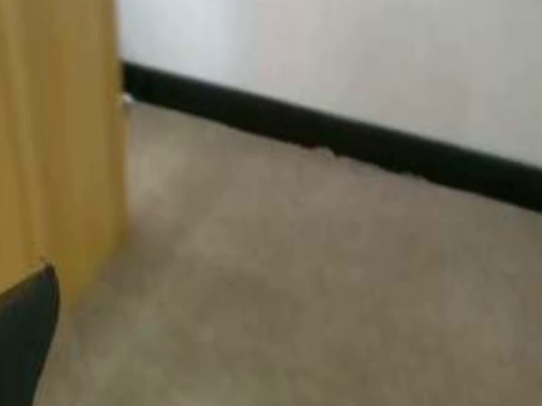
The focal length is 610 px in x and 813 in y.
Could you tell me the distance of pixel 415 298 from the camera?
76.3cm

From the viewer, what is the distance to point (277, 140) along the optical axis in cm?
101.3

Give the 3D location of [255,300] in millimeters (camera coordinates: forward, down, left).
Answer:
(734, 90, 19)

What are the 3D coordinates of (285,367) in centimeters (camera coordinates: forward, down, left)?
(66.0, 13.7, -1.6)

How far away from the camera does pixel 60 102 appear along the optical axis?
0.595 m

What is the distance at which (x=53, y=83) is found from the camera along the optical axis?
57.8cm

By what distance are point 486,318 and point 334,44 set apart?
36.9 cm

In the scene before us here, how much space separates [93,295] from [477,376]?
0.450m

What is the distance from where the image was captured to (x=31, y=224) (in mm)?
581

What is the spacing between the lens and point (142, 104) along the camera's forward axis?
1070mm

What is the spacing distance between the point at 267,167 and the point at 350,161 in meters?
0.135

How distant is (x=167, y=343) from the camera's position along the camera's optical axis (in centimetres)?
67.0

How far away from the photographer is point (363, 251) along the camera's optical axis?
2.697 feet

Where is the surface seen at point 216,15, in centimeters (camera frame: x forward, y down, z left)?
(96.1, -21.4, 8.5)

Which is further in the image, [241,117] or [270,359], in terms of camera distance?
[241,117]

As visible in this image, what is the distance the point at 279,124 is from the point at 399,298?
0.323m

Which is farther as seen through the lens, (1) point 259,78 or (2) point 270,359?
(1) point 259,78

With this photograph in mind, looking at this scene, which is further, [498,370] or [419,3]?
[419,3]

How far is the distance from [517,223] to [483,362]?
0.868 ft

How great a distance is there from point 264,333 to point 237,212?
0.659ft

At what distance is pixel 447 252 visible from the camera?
32.96 inches
